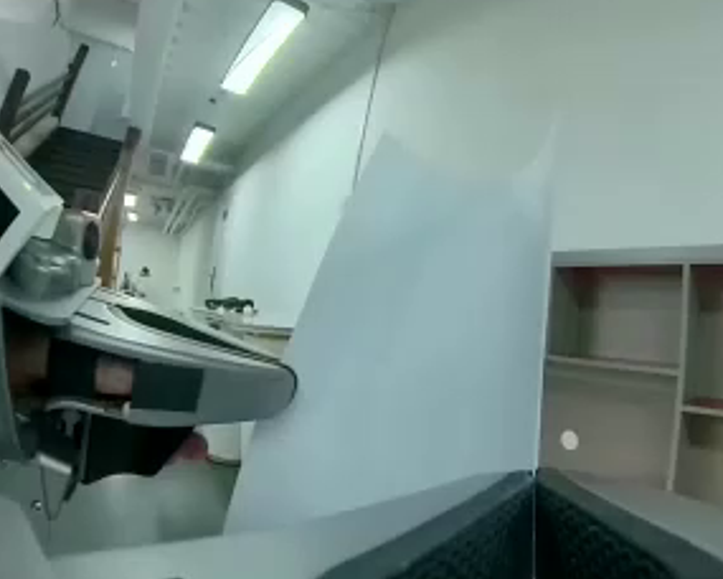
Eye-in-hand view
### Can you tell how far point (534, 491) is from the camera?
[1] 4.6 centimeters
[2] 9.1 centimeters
2

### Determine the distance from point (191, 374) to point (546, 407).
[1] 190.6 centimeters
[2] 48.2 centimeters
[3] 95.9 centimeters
3

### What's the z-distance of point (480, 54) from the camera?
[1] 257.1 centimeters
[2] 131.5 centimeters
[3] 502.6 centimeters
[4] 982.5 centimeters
2

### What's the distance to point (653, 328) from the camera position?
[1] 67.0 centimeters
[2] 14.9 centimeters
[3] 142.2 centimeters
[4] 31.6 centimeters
1

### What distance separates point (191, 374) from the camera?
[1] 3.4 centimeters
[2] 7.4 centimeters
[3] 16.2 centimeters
3

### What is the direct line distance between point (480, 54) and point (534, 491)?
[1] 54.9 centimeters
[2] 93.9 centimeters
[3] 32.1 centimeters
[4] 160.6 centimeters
4

